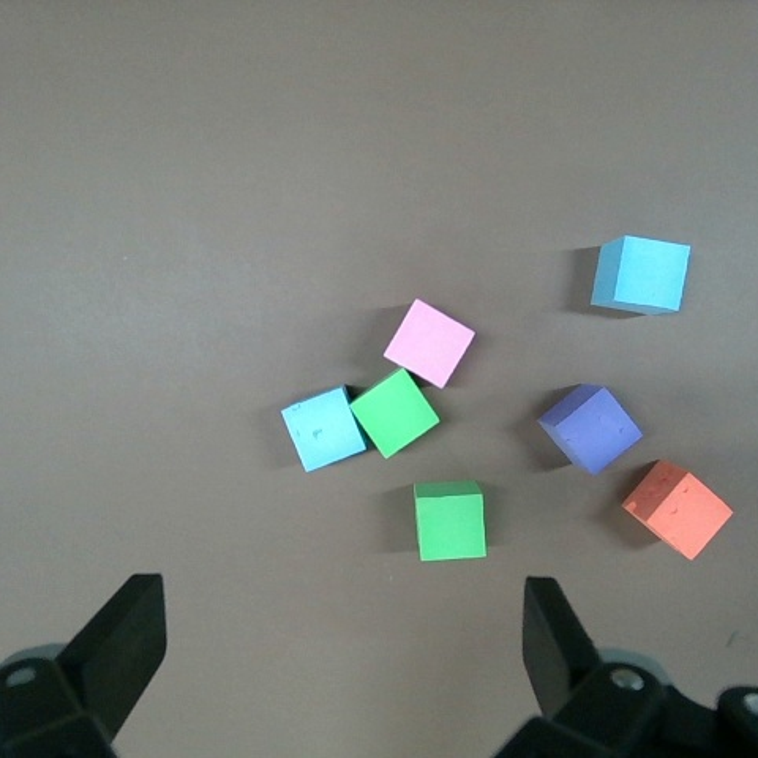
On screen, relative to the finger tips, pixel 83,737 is lower.
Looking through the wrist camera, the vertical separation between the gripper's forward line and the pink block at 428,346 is 6.3 cm up.
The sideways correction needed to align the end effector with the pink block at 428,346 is 5.1 cm to the right.
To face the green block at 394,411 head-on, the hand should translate 2.0 cm to the right and 0.4 cm up.
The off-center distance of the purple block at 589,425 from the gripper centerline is 19.9 cm to the right.
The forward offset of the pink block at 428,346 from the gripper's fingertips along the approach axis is 39.7 cm.
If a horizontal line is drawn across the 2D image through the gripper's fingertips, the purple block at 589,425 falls above it.
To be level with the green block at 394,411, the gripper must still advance 39.6 cm.
